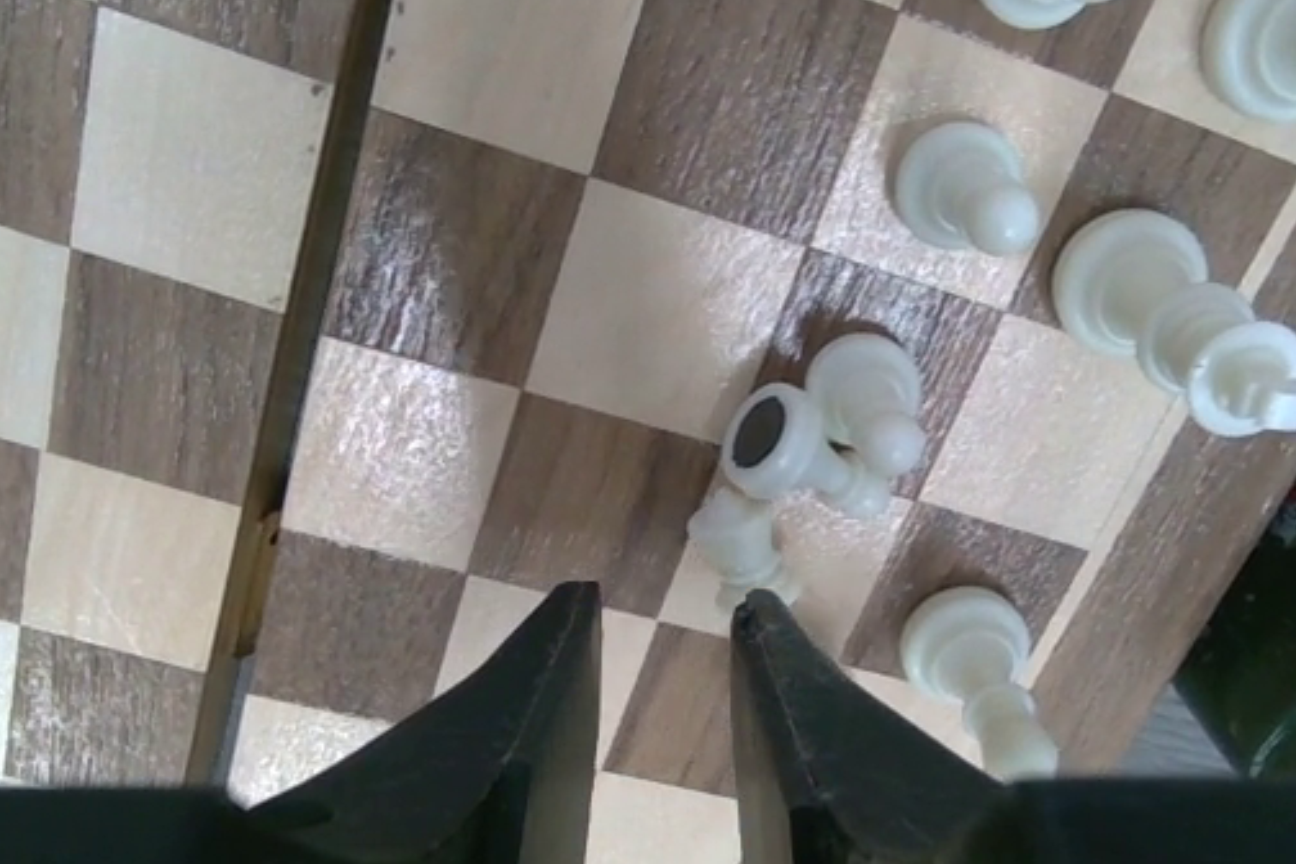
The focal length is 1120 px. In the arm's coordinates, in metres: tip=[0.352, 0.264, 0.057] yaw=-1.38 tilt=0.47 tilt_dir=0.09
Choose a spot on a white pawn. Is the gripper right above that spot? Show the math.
White pawn: at (963, 199)
Going straight down, the gripper lands at: (653, 551)
Error right in the image ≈ 0.035 m
Error up in the image ≈ 0.054 m
Image right, in the arm's axes = (cos(yaw), sin(yaw)) = (cos(-1.38), sin(-1.38)) = (0.190, -0.982)
Image up, in the arm's axes = (-sin(yaw), cos(yaw)) = (0.982, 0.190)
Move = error right * image right + error up * image up = 0.035 * (0.190, -0.982) + 0.054 * (0.982, 0.190) = (0.060, -0.024) m
New position = tip + move = (0.352, 0.264) + (0.060, -0.024) = (0.412, 0.240) m
Length of the move = sqrt(0.060^2 + (-0.024)^2) = 0.065 m
Lined up (within 0.02 m)? 0.065 >= 0.02, so no
